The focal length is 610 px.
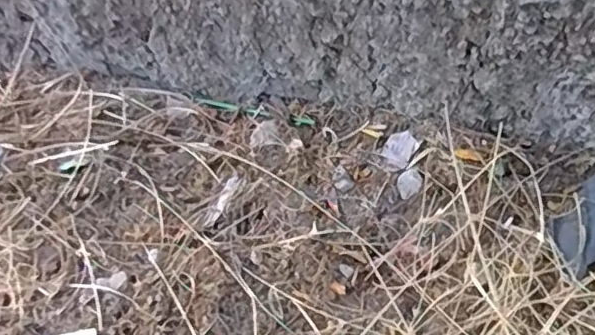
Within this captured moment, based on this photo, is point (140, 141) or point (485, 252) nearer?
point (485, 252)

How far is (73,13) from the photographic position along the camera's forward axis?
3.931 ft

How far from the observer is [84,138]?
116.6 cm

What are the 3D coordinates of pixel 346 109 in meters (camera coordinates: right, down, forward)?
(0.094, -0.104, 1.130)

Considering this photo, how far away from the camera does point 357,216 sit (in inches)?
40.03

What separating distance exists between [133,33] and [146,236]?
0.39m

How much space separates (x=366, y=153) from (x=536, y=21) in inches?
13.85

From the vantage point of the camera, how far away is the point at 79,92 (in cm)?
124.4

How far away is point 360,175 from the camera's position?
105.3cm

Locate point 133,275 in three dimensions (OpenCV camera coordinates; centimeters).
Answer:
(-26.1, 17.8, 102.0)

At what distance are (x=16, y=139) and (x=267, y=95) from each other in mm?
477

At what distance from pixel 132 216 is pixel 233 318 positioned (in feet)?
0.90

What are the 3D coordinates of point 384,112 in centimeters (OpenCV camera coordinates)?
(16.1, -9.7, 110.7)

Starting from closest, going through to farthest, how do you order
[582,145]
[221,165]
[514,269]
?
1. [514,269]
2. [582,145]
3. [221,165]

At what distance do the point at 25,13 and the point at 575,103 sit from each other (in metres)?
1.01

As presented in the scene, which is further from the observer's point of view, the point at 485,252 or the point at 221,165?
the point at 221,165

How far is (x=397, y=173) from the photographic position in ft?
3.38

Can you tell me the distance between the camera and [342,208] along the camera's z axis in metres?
1.03

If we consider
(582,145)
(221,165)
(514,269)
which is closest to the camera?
(514,269)

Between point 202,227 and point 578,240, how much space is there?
0.61m

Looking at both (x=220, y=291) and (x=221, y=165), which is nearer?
(x=220, y=291)

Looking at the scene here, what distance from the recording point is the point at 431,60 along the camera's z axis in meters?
1.01

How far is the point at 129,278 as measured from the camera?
1.02 meters
